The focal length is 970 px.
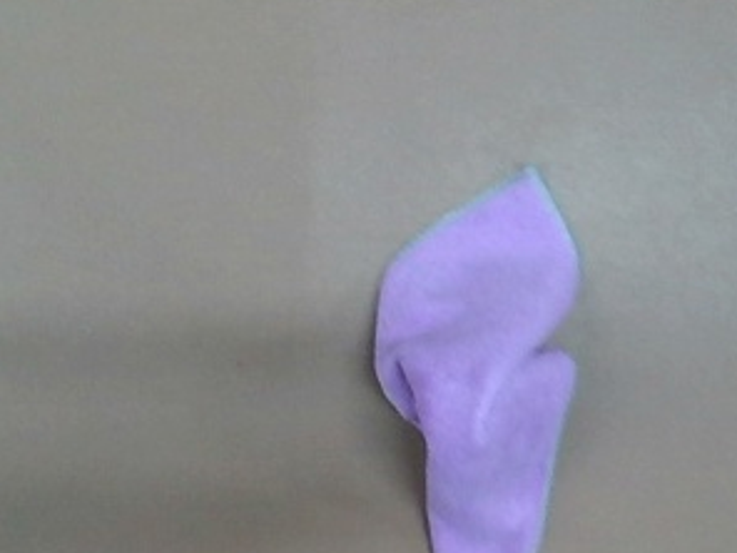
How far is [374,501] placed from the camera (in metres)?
0.526

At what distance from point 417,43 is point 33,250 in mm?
231

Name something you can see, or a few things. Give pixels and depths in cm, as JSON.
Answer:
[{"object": "towel", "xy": [486, 384], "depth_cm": 44.3}]

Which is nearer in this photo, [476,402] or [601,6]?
[476,402]

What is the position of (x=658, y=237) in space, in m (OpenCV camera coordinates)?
(0.156, -0.020, 0.514)

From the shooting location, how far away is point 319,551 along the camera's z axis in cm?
52.8

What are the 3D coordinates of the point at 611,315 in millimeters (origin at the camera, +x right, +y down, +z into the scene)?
(132, 21, 516)

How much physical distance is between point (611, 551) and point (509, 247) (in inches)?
7.04

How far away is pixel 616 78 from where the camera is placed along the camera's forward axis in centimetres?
51.4

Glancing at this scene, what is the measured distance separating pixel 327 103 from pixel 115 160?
0.116 m

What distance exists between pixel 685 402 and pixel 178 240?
0.289m

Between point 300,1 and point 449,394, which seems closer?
point 449,394

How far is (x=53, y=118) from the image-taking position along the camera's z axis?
21.02 inches

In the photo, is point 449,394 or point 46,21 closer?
point 449,394

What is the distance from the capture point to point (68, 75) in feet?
1.748

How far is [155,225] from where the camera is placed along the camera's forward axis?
0.531 meters

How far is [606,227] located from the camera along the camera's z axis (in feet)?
1.692

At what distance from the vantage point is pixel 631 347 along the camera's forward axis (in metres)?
0.516
